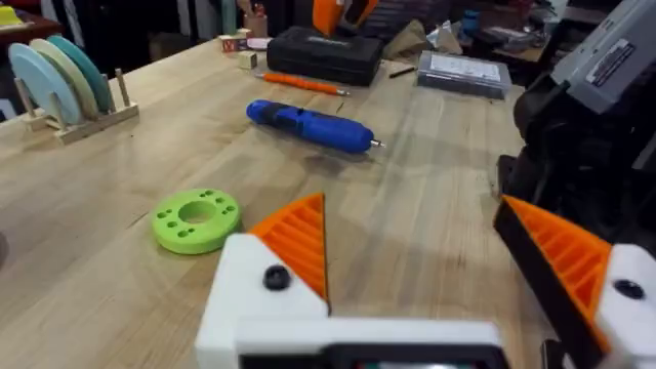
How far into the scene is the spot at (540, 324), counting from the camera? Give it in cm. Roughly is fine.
around 34 cm

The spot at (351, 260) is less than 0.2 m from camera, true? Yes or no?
no

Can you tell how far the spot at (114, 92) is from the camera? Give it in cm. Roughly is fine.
around 65 cm

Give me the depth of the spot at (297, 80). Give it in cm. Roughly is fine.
around 75 cm

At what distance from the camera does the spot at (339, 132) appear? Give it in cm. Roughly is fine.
around 54 cm

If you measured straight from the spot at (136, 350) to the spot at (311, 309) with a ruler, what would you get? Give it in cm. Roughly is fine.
around 23 cm

